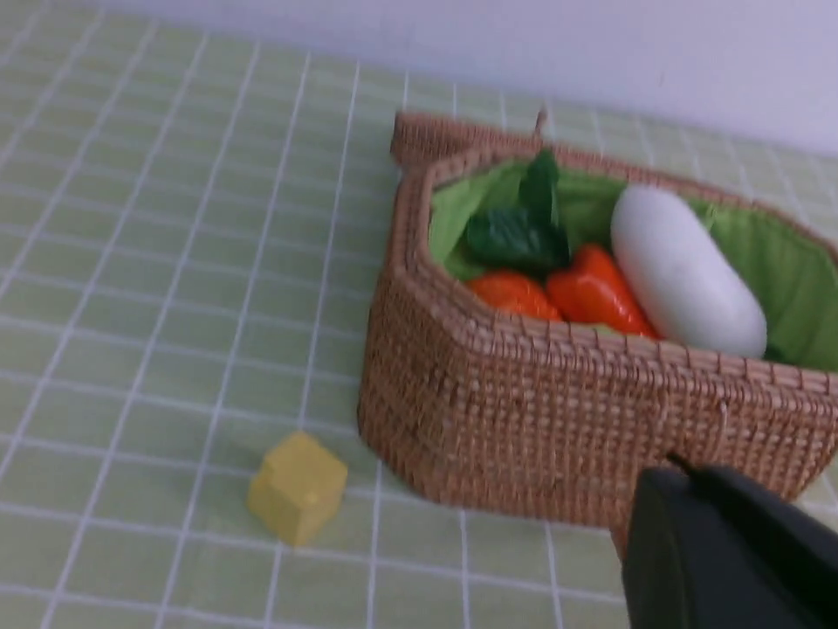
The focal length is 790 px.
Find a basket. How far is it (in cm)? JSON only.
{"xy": [520, 411], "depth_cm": 36.9}
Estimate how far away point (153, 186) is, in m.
0.57
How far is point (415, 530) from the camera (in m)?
0.41
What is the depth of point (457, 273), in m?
0.47
